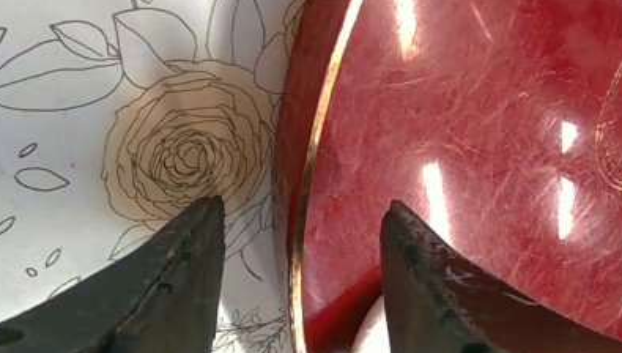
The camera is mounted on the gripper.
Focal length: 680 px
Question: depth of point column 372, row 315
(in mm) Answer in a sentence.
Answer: The distance between the lens and point column 372, row 315 is 185 millimetres.

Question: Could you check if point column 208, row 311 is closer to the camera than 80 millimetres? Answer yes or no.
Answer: No.

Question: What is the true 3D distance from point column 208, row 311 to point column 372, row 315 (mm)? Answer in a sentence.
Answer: The distance from point column 208, row 311 to point column 372, row 315 is 71 millimetres.

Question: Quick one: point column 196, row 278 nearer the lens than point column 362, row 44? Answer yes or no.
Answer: Yes.

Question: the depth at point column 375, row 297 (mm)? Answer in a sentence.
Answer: The photo places point column 375, row 297 at a depth of 188 millimetres.

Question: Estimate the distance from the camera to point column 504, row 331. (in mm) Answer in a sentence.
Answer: Along the camera's viewing axis, point column 504, row 331 is 78 millimetres out.

